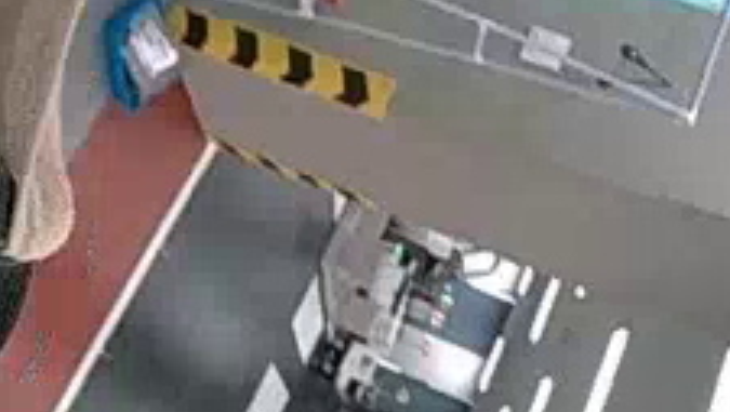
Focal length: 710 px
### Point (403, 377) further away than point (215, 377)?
yep

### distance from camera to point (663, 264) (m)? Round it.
2.3 metres

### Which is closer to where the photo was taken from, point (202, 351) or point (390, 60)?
point (390, 60)

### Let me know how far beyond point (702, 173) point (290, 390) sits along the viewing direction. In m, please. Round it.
5.9 metres

